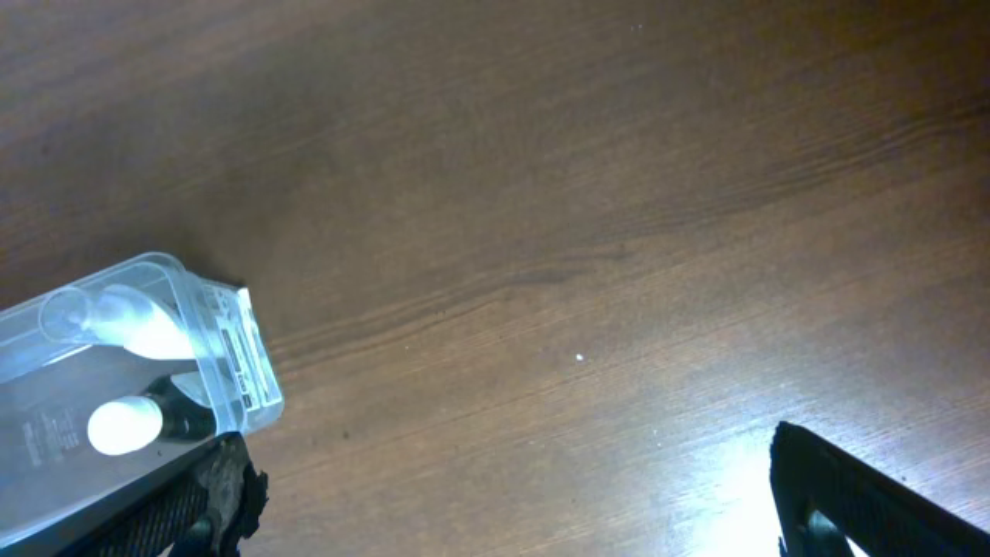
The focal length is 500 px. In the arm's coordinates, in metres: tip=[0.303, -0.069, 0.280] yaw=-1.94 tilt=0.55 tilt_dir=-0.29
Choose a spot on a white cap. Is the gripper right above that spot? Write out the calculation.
White cap: pixel (126, 420)
Going straight down, the gripper lands at: (509, 369)
Gap right in the picture ~ -0.218 m
Gap up in the picture ~ -0.025 m
Picture right, in the arm's axes = (cos(yaw), sin(yaw)) = (cos(-1.94), sin(-1.94)) = (-0.361, -0.933)
Picture up, in the arm's axes = (-sin(yaw), cos(yaw)) = (0.933, -0.361)
Move = gap right * picture right + gap up * picture up = -0.218 * (-0.361, -0.933) + (-0.025) * (0.933, -0.361) = (0.055, 0.212) m
New position = tip + move = (0.303, -0.069) + (0.055, 0.212) = (0.358, 0.143) m
Length of the move = sqrt(0.055**2 + 0.212**2) = 0.219 m
Lined up (within 0.02 m)? 0.219 >= 0.02, so no
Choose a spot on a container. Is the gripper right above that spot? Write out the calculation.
Container: pixel (146, 324)
Going straight down, the gripper lands at: (509, 369)
Gap right in the picture ~ -0.226 m
Gap up in the picture ~ 0.029 m
Picture right, in the arm's axes = (cos(yaw), sin(yaw)) = (cos(-1.94), sin(-1.94)) = (-0.361, -0.933)
Picture up, in the arm's axes = (-sin(yaw), cos(yaw)) = (0.933, -0.361)
Move = gap right * picture right + gap up * picture up = -0.226 * (-0.361, -0.933) + 0.029 * (0.933, -0.361) = (0.109, 0.200) m
New position = tip + move = (0.303, -0.069) + (0.109, 0.200) = (0.412, 0.131) m
Length of the move = sqrt(0.109**2 + 0.200**2) = 0.228 m
Lined up (within 0.02 m)? 0.228 >= 0.02, so no
